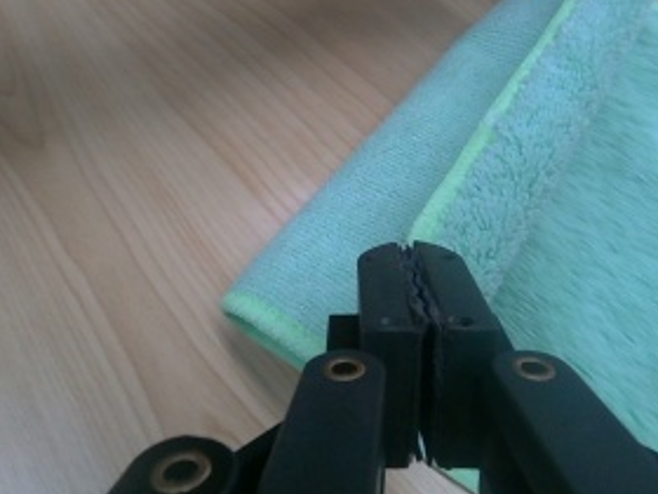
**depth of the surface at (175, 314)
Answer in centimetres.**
Around 17.4 cm.

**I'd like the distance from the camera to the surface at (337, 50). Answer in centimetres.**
Depth: 24.3 cm.

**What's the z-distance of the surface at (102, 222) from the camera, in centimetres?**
The surface at (102, 222) sits about 19.6 cm away.

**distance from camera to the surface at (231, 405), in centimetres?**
Depth: 15.7 cm.

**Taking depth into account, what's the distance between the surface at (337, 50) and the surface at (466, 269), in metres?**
Around 0.179 m, point to point.

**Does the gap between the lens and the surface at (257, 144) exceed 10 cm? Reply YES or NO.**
YES

